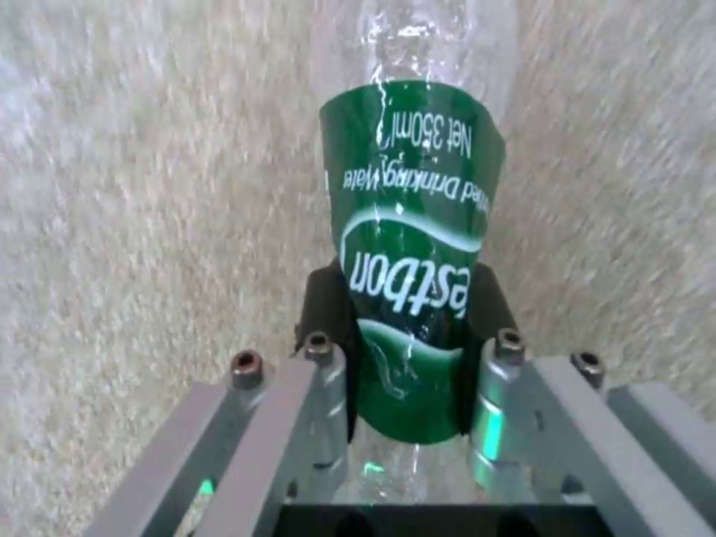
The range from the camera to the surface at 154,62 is 16 cm.
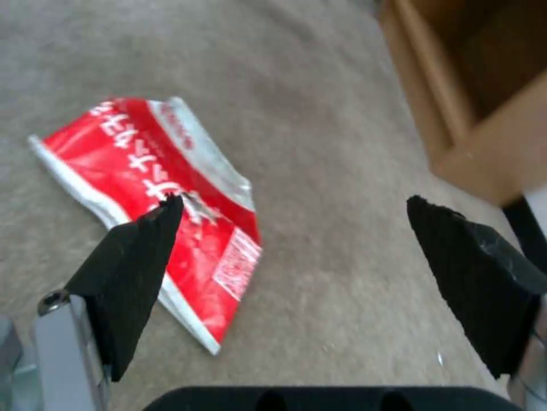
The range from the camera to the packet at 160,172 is 21 cm.
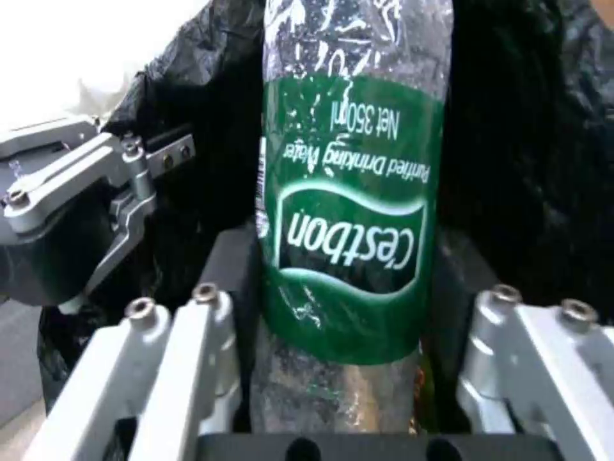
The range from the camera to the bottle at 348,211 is 8 cm.
